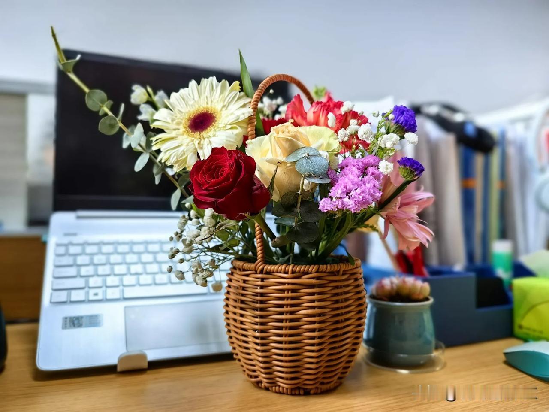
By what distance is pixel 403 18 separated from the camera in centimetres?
148

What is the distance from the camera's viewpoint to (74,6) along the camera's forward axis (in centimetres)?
104

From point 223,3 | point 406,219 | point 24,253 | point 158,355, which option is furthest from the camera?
point 223,3

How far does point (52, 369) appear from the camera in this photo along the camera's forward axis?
0.48 meters

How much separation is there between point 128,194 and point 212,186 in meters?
0.42

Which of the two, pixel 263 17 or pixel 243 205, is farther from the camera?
pixel 263 17

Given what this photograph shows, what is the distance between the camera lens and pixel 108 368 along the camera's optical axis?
518 millimetres

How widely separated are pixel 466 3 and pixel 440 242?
0.98 meters

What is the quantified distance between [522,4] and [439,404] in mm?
1826

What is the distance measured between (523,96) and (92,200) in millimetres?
1708

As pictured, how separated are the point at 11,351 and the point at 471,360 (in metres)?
0.61

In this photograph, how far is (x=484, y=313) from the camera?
2.10 ft

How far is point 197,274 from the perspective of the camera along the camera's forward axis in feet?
1.40

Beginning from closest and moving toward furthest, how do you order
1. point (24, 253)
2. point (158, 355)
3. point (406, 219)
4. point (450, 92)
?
point (406, 219)
point (158, 355)
point (24, 253)
point (450, 92)

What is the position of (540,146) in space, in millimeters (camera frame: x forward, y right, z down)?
(1199, 747, -167)

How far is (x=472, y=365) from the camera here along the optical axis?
1.79 ft

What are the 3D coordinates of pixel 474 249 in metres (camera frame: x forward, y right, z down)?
(1.25, 0.58, 0.13)

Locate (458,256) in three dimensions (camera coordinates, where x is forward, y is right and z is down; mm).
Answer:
(1155, 497, 136)

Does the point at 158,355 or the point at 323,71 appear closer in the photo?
the point at 158,355

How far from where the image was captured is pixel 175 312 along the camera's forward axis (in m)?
0.56

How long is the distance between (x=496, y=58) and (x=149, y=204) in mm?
1528

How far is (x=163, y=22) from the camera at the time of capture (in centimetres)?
113

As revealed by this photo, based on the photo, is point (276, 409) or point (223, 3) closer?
point (276, 409)
